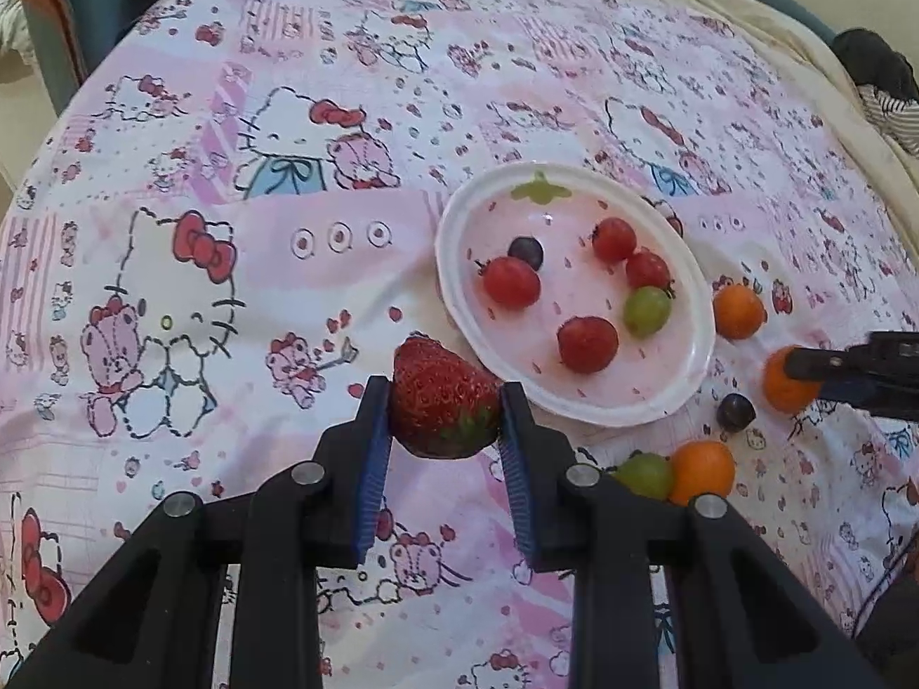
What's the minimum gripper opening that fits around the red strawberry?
Around 2.9 centimeters, I'd say.
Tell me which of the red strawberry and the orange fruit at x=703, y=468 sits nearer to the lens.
The nearer one is the red strawberry.
